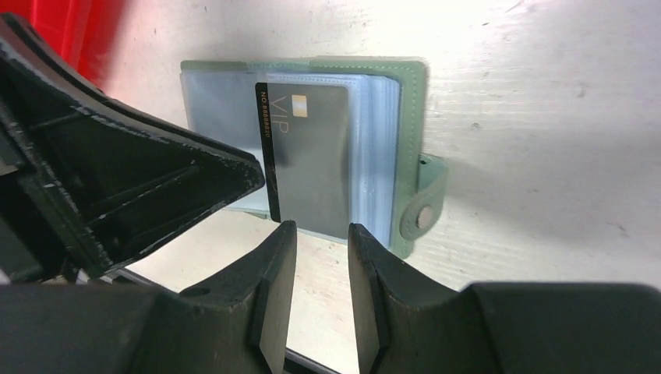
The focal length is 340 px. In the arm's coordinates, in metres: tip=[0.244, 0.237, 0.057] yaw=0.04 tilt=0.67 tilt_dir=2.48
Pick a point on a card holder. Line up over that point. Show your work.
Card holder: pixel (389, 78)
Where the gripper would land: (364, 189)
Error right in the picture: about 0.007 m
Error up in the picture: about 0.059 m
Picture right, in the arm's axes = (cos(yaw), sin(yaw)) = (cos(0.04), sin(0.04)) = (0.999, 0.040)
Picture up, in the arm's axes = (-sin(yaw), cos(yaw)) = (-0.040, 0.999)
Move = error right * picture right + error up * picture up = 0.007 * (0.999, 0.040) + 0.059 * (-0.040, 0.999) = (0.005, 0.059) m
Target = tip + move = (0.244, 0.237) + (0.005, 0.059) = (0.249, 0.296) m
Distance to move = sqrt(0.005^2 + 0.059^2) = 0.059 m
Lined up already (within 0.02 m)? 0.059 >= 0.02, so no
